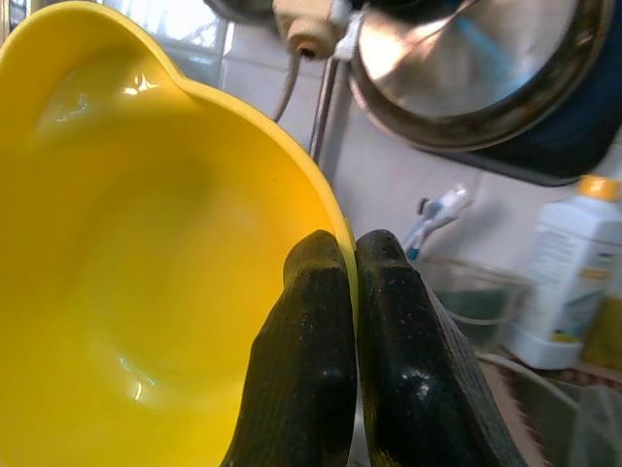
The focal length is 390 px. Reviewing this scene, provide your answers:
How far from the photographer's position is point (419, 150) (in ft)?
1.711

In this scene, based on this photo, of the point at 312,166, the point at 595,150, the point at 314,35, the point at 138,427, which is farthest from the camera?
the point at 595,150

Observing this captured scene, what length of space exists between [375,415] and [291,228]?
0.069 m

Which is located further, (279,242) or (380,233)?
(279,242)

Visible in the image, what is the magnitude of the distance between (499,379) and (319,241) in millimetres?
410

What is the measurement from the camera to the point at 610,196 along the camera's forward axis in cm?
42.7

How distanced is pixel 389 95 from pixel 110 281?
1.284ft

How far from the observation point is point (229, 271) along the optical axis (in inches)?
5.50

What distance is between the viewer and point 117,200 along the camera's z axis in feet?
0.483

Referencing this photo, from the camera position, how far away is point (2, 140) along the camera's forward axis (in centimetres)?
13.4

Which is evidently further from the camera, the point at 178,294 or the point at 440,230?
the point at 440,230

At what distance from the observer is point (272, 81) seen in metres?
0.538

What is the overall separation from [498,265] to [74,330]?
0.511 metres

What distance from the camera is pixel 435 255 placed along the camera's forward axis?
1.760ft

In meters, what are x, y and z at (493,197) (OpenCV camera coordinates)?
(0.240, -0.042, 0.517)

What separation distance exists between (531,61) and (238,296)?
1.327 ft

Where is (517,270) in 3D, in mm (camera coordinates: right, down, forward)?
(275, 56, 520)

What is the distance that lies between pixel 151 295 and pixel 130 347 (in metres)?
0.023

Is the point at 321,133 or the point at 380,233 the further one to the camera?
the point at 321,133

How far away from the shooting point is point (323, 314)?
0.210 feet

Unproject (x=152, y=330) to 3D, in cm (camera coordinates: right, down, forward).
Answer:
(-6.2, 4.0, 15.3)

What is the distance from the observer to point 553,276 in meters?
0.439

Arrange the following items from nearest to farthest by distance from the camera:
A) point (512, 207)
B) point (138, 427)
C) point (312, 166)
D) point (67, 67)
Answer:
point (312, 166), point (67, 67), point (138, 427), point (512, 207)
